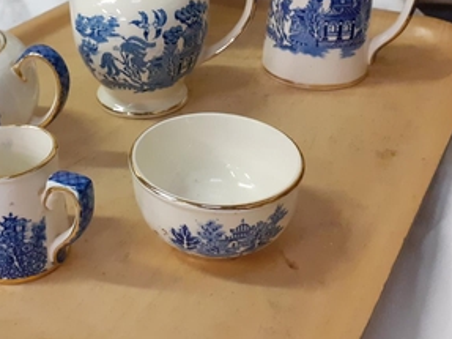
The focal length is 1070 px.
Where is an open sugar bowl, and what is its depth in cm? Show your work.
Position in the image: (216, 183)
Opposite edges: (131, 172), (296, 191)
Size in the image = sqrt((296 - 131)^2 + (191 - 172)^2) = 166 px
Physical size: about 11.3 cm
Distance from the camera = focal length * physical size / size in the image = 1070 * 11.3 / 166 = 72.8 cm
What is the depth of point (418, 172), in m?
0.759
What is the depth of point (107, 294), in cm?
66.0
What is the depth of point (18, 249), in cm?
65.5
